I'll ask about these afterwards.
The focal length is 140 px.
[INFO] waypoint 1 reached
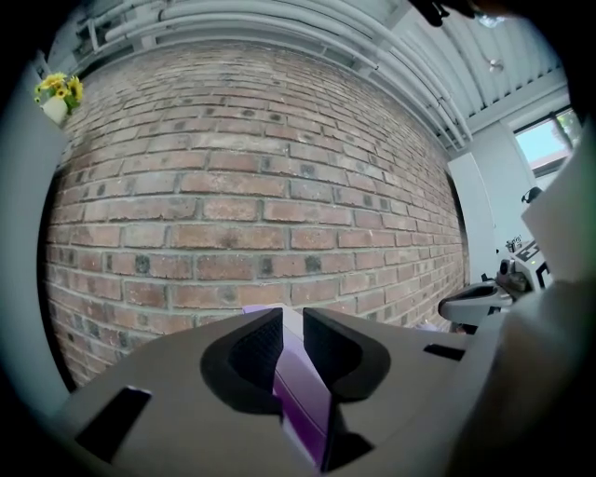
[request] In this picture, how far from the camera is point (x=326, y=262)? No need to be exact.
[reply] approximately 0.32 m
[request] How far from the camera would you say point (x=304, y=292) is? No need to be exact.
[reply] approximately 0.29 m
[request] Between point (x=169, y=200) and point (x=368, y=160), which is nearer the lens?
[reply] point (x=169, y=200)
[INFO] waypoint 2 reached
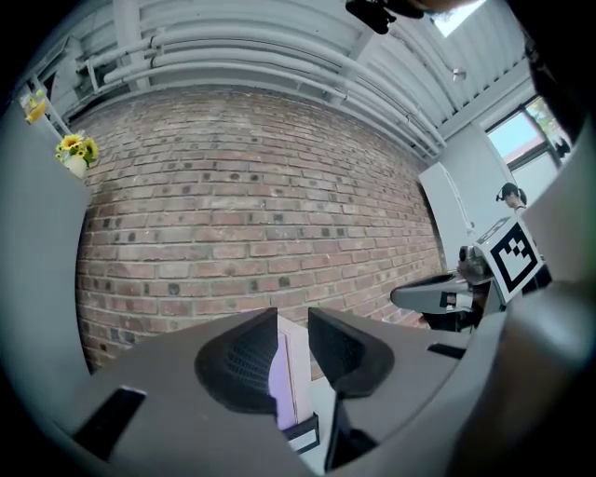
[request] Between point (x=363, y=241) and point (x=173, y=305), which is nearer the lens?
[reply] point (x=173, y=305)
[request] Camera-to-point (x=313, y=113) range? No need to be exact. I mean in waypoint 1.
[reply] approximately 0.39 m
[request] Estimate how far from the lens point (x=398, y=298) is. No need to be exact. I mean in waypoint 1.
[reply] approximately 0.39 m
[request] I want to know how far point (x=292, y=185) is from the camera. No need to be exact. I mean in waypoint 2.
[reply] approximately 0.60 m
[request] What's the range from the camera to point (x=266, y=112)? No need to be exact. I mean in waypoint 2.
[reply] approximately 0.70 m
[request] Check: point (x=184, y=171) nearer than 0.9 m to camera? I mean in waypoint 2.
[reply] yes
